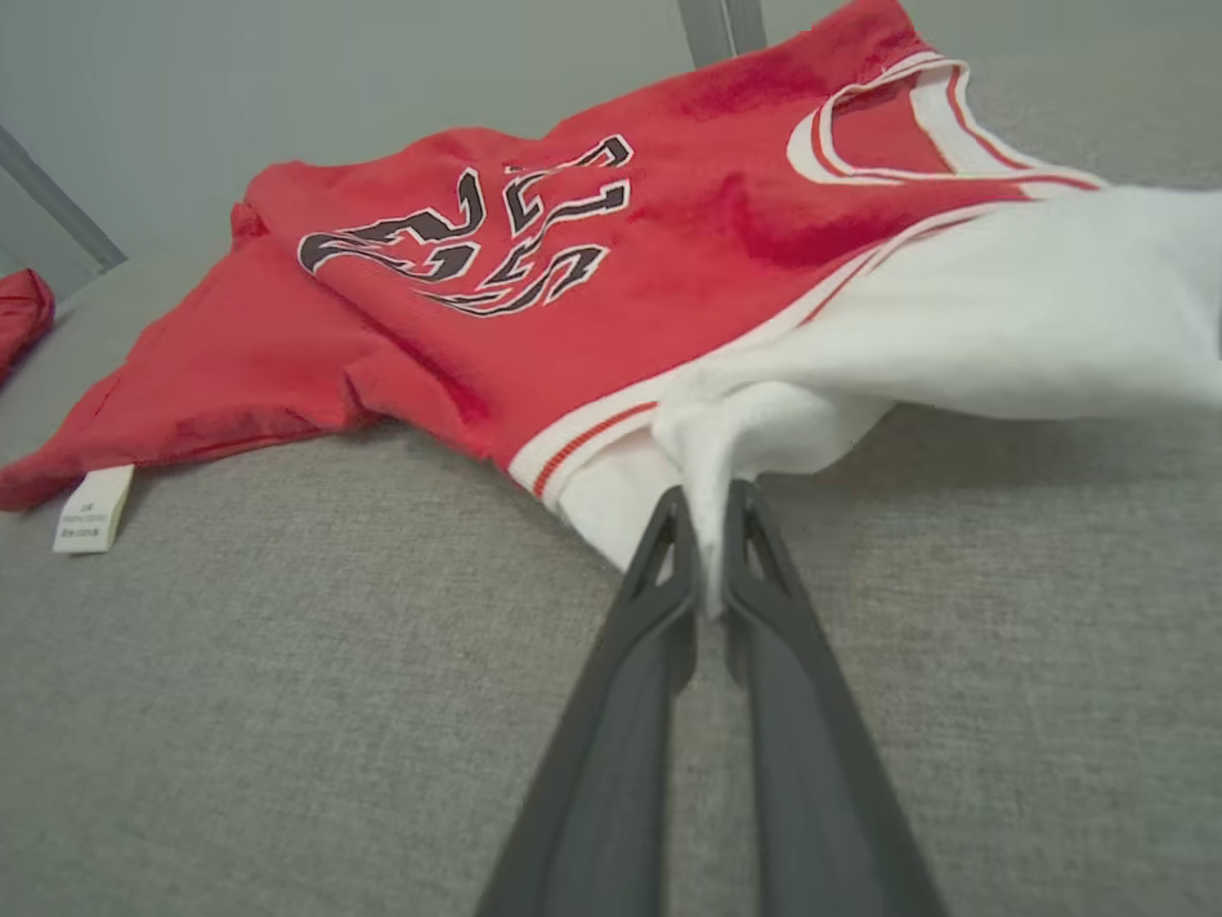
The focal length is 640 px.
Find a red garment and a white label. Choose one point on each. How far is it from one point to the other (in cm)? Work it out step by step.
Red garment: at (466, 283), depth ≈ 23.7 cm
White label: at (89, 519), depth ≈ 21.6 cm
Offset in the image plane ≈ 15.4 cm
Depth offset = 23.7 - 21.6 = 2.1 cm
Straight-line distance = sqrt(offset in the image plane^2 + depth offset^2) = sqrt(15.4^2 + 2.1^2) = 15.5 cm
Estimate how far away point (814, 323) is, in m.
0.127
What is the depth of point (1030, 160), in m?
0.204
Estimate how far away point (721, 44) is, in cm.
60.5
